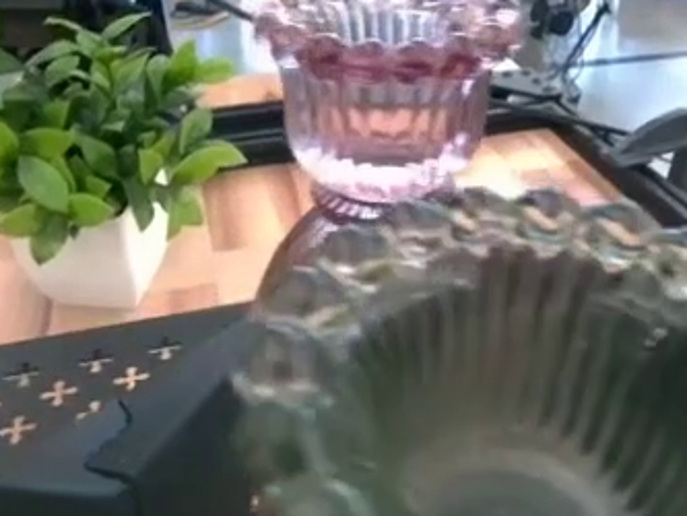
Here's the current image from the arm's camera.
Moving sideways at a steady speed, the leafy plant @ (x=52, y=141) would exit the picture slowest by heading which way, left or right? -> Right
If every pixel's x were replaced by width minus x, which side would the greenish cup @ (x=568, y=366) land on, right or left? -> Left
Which sits closer to the frame's right border: the leafy plant @ (x=52, y=141) or the greenish cup @ (x=568, y=366)? -> The greenish cup
With depth measured from the camera, does `depth(the leafy plant @ (x=52, y=141)) > depth(the greenish cup @ (x=568, y=366))` hold? -> Yes
